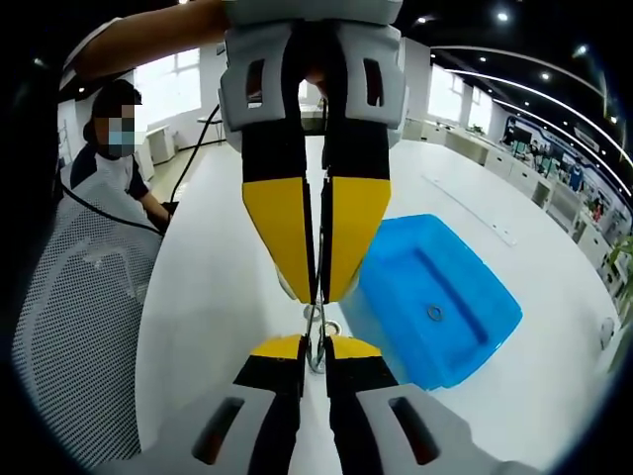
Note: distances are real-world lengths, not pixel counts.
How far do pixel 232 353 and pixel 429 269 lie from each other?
0.23 m

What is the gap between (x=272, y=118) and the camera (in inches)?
2.48

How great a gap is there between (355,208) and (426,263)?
21.0cm

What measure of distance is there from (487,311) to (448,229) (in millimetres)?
104

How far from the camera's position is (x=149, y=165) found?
2.44 metres

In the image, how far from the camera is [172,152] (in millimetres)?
3251

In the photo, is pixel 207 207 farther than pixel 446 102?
No

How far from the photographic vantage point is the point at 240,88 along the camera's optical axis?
61 millimetres

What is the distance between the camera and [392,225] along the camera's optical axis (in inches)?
8.50

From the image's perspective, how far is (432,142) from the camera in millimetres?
2681

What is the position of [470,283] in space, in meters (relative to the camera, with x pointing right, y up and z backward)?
(0.163, -0.044, -0.180)

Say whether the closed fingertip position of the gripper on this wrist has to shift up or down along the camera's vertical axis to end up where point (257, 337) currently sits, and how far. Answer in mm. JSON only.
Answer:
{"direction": "down", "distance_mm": 21}

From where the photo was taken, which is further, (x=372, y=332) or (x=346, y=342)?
(x=372, y=332)

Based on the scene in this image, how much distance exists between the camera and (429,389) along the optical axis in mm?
112

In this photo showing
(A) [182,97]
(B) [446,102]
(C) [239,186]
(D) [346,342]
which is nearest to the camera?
(D) [346,342]

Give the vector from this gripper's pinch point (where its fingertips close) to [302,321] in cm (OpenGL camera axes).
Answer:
(-1.9, -0.9, -5.4)

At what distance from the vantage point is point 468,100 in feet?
11.53

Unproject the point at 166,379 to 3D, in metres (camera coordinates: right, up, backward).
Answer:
(-0.132, -0.119, -0.115)

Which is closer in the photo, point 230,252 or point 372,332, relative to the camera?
point 372,332

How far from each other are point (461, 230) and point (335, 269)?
33.5 centimetres

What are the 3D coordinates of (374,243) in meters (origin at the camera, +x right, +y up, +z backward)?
(0.060, -0.002, -0.223)

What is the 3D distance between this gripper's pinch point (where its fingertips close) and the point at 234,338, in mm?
88

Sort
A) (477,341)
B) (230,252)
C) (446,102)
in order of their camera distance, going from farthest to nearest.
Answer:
1. (446,102)
2. (230,252)
3. (477,341)

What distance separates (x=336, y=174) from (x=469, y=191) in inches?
22.20

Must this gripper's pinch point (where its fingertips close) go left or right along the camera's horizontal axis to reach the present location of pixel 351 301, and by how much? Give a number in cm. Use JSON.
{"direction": "right", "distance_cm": 2.8}

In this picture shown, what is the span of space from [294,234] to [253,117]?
4.5 centimetres

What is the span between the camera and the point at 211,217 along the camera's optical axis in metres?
0.30
